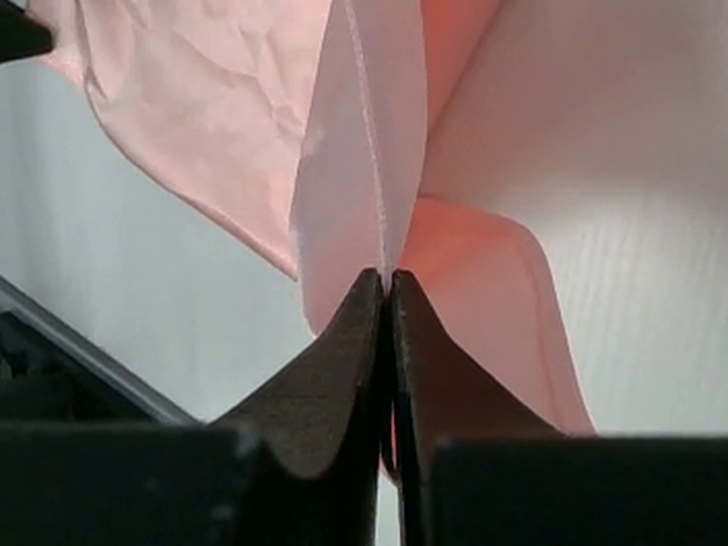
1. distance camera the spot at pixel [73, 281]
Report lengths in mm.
509 millimeters
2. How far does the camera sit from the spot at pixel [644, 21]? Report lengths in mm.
216 millimeters
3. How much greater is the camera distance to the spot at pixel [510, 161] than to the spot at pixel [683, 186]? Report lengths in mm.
38 millimeters
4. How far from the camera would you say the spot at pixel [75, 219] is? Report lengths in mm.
486 millimeters
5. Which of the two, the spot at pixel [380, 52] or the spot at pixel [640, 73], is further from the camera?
The spot at pixel [640, 73]
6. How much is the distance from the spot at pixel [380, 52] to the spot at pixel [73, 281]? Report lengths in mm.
402 millimeters
